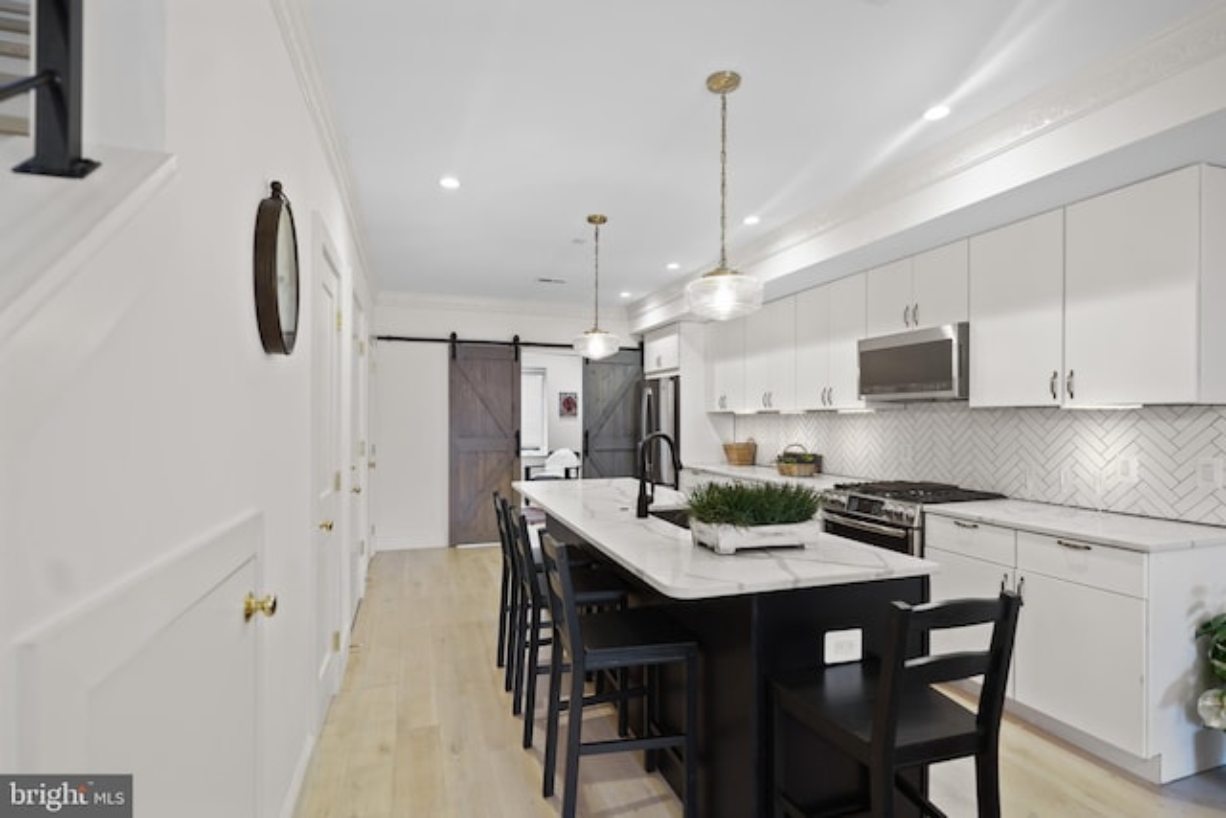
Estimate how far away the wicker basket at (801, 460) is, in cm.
498.0
